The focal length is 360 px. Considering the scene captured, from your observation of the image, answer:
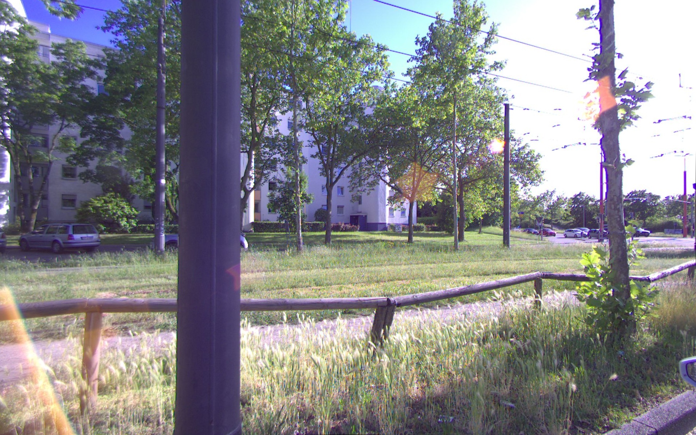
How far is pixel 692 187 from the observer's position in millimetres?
23680

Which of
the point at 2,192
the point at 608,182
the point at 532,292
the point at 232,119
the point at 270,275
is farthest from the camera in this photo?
the point at 2,192

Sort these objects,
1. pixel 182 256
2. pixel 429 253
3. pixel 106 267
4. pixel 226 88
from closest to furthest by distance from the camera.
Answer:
pixel 226 88
pixel 106 267
pixel 182 256
pixel 429 253

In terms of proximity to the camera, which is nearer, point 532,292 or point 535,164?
point 532,292

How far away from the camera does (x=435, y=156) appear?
3716cm

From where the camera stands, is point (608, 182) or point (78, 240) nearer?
point (608, 182)

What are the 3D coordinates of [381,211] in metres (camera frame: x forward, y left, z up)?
(52.27, -4.55, 1.18)

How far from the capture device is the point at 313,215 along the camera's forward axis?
50.5m

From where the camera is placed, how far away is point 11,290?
22.4 feet

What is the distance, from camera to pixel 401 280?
8.53 meters

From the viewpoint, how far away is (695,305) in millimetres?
5187

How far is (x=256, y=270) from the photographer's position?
395 inches

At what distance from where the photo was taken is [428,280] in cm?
849

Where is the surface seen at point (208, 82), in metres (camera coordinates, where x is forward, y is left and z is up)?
(1.81, 0.72, 0.67)

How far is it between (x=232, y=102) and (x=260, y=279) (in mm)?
6461

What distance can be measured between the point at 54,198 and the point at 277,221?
21.4m

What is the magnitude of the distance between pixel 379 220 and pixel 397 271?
4232 centimetres

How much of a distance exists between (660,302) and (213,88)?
6.03 metres

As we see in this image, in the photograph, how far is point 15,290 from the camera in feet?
22.7

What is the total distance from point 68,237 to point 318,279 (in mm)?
15667

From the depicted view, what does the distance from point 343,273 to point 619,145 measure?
659 centimetres

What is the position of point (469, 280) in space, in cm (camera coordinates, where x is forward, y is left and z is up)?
(849, -284, -138)
